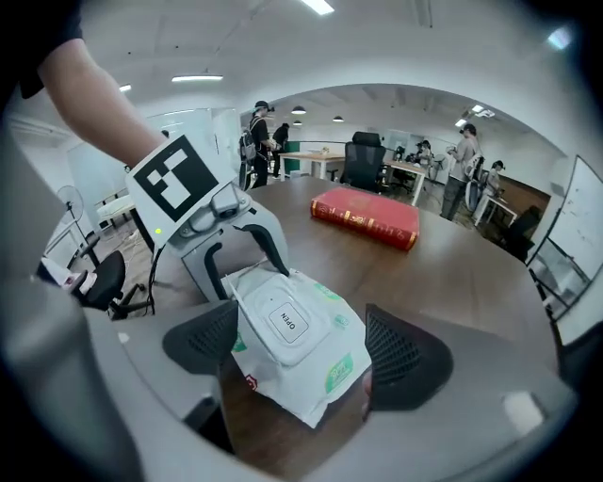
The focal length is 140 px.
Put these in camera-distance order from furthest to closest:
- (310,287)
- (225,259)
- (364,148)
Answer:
(364,148) → (225,259) → (310,287)

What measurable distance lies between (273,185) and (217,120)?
18.992ft

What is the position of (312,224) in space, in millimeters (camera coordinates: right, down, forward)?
(29, -30, 378)

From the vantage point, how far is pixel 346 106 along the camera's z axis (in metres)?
3.656

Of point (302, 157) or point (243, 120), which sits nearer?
point (302, 157)

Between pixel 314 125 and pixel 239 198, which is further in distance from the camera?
pixel 314 125

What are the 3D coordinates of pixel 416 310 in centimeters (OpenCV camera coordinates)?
(18.2, 11.8, 17.3)

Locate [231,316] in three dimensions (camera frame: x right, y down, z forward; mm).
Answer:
(-42, 49, 74)

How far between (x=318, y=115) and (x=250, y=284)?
19.944ft

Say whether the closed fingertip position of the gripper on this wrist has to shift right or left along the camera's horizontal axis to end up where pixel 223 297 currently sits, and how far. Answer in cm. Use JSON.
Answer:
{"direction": "left", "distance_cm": 9.0}

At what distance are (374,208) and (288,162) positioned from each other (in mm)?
3884

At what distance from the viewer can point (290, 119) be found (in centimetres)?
480.7

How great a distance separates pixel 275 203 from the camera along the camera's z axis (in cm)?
49.8

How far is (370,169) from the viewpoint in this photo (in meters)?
1.618

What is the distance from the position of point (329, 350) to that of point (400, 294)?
16.4 cm

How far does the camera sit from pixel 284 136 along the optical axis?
10.517 feet

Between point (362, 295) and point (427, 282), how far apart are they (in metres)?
0.143

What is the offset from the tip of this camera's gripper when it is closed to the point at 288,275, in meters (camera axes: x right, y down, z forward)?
(-0.011, 0.003, 0.092)

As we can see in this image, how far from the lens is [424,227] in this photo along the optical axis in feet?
1.225

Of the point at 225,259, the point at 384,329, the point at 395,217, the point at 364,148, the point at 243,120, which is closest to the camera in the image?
the point at 384,329

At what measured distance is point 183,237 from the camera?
0.403 feet

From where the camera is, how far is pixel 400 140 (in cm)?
350.2

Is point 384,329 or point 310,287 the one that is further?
point 310,287

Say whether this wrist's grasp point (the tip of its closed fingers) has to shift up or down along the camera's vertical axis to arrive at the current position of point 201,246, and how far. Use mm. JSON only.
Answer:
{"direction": "up", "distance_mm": 42}

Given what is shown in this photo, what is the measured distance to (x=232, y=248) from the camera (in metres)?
0.300

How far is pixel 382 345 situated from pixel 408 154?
18.290 ft

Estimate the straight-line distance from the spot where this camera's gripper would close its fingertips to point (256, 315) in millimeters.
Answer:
70
